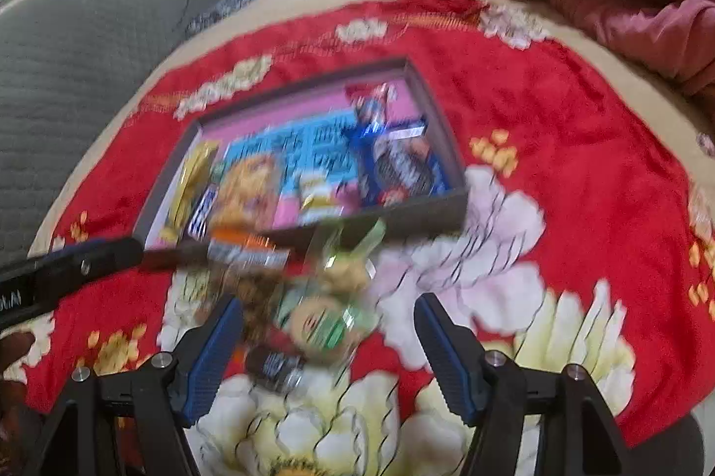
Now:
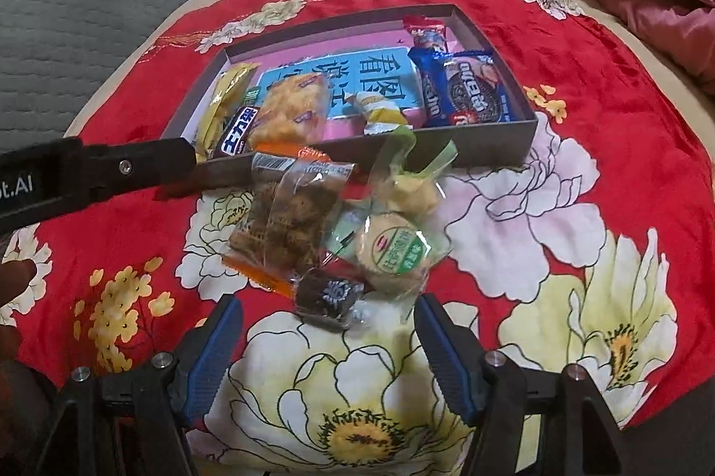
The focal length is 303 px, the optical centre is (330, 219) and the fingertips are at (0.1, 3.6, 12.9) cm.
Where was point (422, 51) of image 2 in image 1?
[359, 125]
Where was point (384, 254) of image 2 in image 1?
[312, 334]
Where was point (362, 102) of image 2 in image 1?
[301, 186]
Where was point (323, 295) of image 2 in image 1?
[262, 368]
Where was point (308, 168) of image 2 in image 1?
[250, 258]
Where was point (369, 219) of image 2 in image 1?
[301, 302]
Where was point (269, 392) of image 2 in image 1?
[228, 442]
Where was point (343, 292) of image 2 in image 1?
[278, 366]
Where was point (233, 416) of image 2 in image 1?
[204, 459]
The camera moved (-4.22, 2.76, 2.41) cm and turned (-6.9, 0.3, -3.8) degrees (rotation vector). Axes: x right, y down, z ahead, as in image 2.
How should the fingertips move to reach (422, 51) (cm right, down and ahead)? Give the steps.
In image 1: (359, 125)
Lens distortion: too large to triangulate
Estimated depth: about 17.8 cm
Right of the camera: about 6.3 cm
Down from the camera: about -11.6 cm
Offset = (right, down, depth) - fingertips = (6.3, -11.6, 17.8) - (0.1, 3.6, 12.9) = (6.2, -15.2, 4.9) cm
Between the fingers? no
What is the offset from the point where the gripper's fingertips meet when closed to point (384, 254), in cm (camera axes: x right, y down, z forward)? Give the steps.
In image 1: (312, 334)
Lens distortion: small
Without the rotation = (312, 334) rotated by (6.9, -0.3, 3.8) degrees = (305, 293)
Parallax in x = 305 - 384 = -79 px
Pixels from centre = 305 - 330 = -25 px
Depth = (focal length * move right - pixels from centre * move ahead) / parallax = (303 * (-4.22) - (-25) * 2.41) / (-79) = (-1278.66 - (-60.25)) / (-79) = -1218.41 / (-79) = 15.4 cm
Right of the camera = (x - centre x) * depth / focal length = (384 - 330) * 15.4 / 303 = 2.7 cm
Down from the camera = (y - centre y) * depth / focal length = (254 - 219) * 15.4 / 303 = 1.8 cm
Offset = (right, down, depth) - fingertips = (2.7, 1.8, 15.4) - (0.1, 3.6, 12.9) = (2.6, -1.8, 2.5) cm
Between the fingers? no
